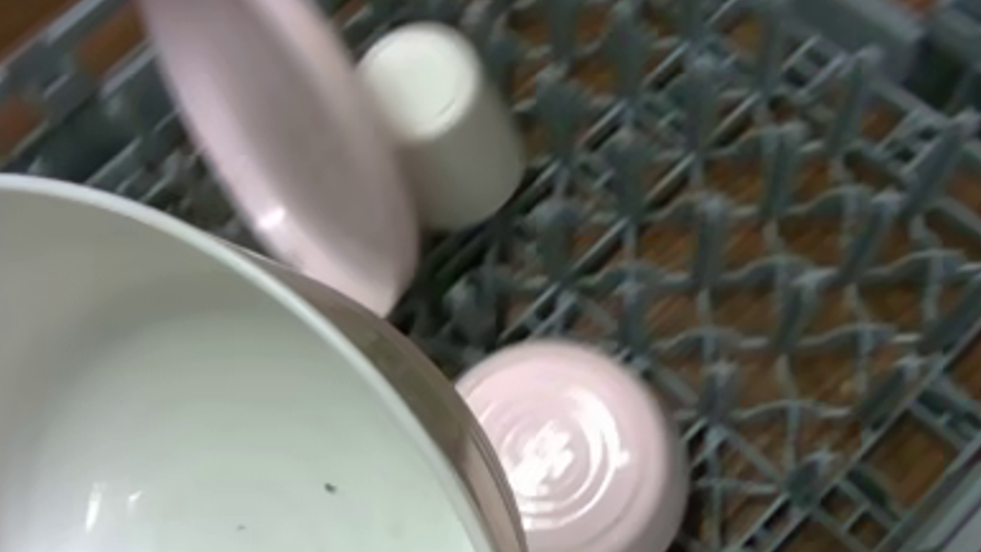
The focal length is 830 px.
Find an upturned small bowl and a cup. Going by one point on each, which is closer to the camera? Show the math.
Upturned small bowl: pixel (575, 471), depth ≈ 33.1 cm
Cup: pixel (440, 120), depth ≈ 36.7 cm
Compare the depths: 33.1 < 36.7
Closer: upturned small bowl
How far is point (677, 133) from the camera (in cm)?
46.9
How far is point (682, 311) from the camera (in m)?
0.440
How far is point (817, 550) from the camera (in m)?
0.391
